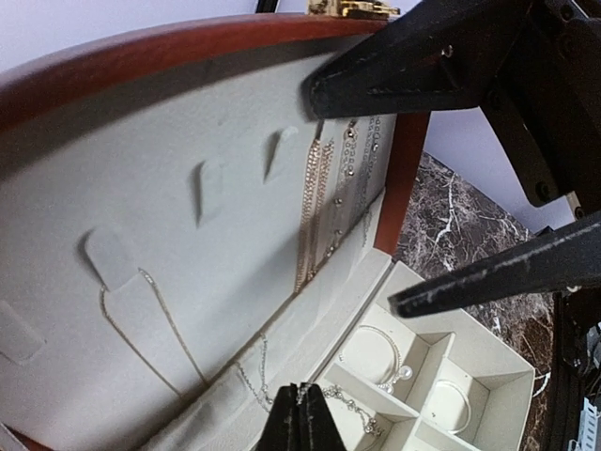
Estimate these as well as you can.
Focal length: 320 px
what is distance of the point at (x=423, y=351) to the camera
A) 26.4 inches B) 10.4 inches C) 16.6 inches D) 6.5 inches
B
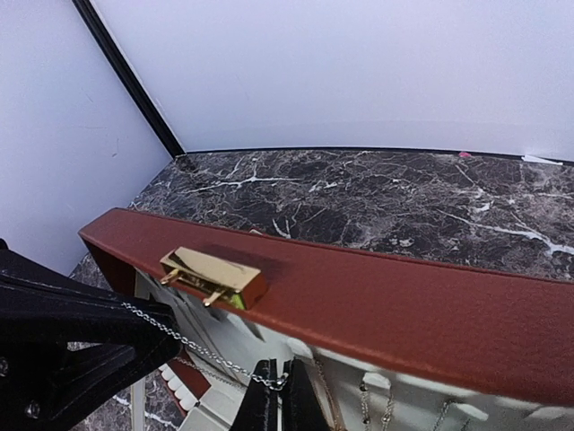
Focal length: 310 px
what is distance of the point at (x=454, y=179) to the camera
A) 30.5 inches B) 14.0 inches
B
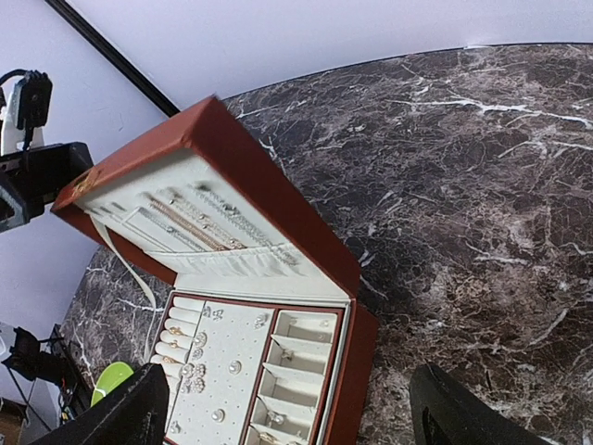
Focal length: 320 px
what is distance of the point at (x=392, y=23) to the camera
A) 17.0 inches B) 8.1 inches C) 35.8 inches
A
